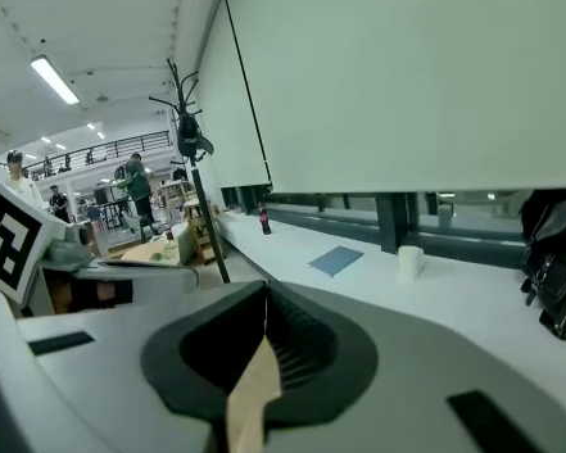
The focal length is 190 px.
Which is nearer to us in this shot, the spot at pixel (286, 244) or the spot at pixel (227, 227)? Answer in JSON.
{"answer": "spot at pixel (286, 244)"}

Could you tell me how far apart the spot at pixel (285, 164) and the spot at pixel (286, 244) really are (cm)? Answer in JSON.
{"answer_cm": 49.6}

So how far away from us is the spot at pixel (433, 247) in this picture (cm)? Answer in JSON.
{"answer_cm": 69.3}

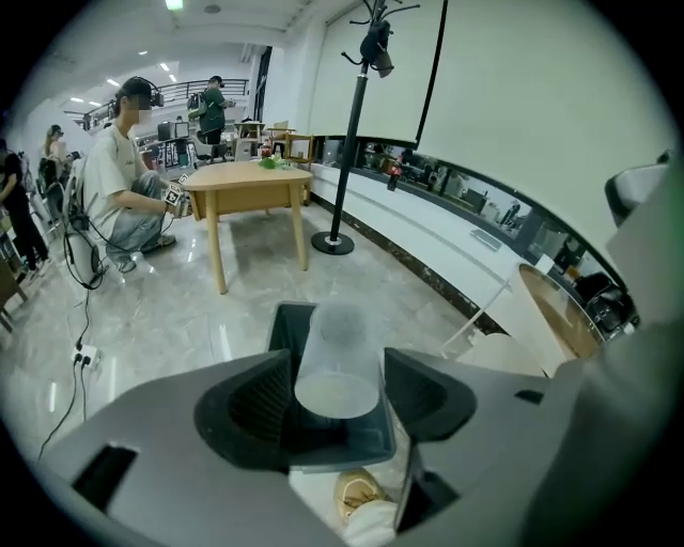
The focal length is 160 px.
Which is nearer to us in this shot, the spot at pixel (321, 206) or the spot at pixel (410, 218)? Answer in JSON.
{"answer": "spot at pixel (410, 218)"}

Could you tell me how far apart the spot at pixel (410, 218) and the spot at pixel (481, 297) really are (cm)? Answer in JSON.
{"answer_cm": 59.0}

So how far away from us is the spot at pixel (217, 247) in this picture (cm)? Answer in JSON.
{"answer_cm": 51.1}

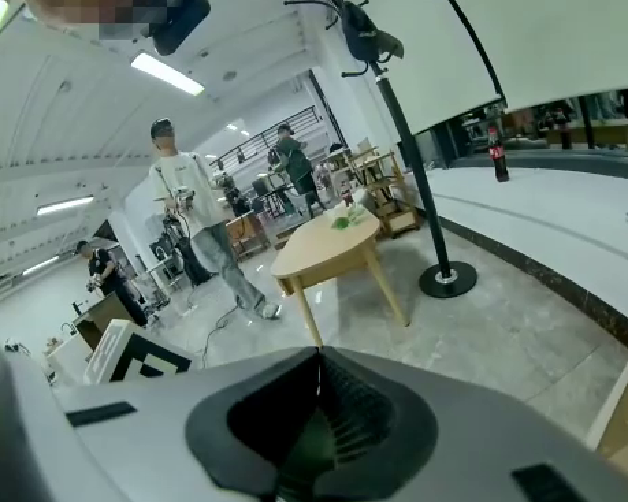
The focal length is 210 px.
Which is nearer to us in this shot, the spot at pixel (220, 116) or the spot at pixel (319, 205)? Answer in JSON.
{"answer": "spot at pixel (319, 205)"}

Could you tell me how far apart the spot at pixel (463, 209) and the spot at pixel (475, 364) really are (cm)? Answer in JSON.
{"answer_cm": 91.9}

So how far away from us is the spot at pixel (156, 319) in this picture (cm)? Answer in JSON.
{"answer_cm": 286.2}

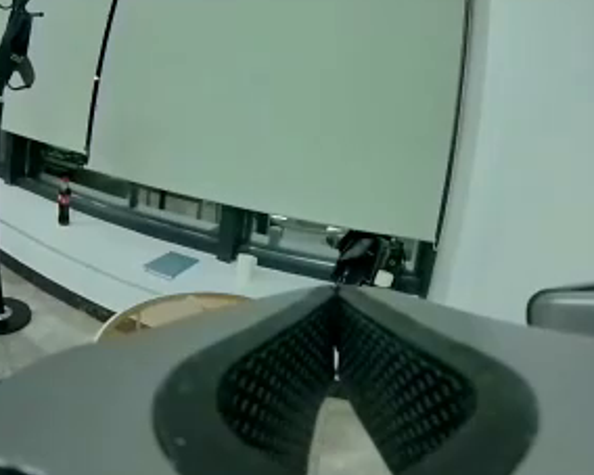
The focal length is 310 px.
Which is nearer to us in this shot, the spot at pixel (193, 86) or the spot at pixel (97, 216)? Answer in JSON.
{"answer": "spot at pixel (193, 86)"}

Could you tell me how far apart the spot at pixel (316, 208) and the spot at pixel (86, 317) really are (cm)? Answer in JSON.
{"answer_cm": 127.7}

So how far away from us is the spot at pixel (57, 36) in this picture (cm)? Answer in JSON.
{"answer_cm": 137.2}

